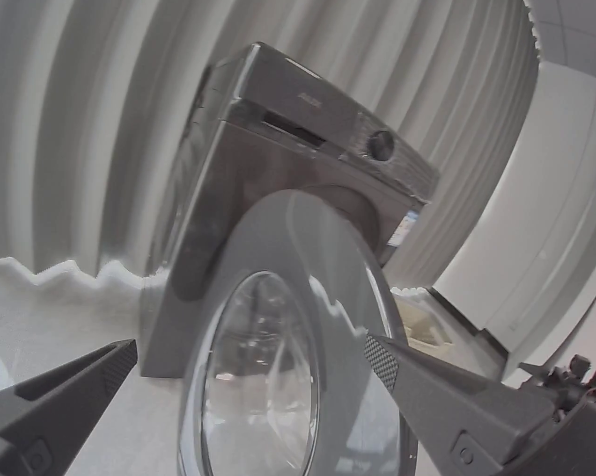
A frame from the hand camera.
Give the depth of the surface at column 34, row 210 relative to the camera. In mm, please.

Roughly 442 millimeters from the viewpoint.

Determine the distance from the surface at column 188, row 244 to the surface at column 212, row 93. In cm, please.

roughly 30.4 centimeters

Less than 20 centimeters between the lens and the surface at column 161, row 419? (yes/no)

No

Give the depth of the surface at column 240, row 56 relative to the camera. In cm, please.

30.7 centimeters.

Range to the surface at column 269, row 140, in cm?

Its depth is about 35.1 centimeters.

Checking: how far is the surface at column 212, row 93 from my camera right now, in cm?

Depth: 41.4 centimeters.

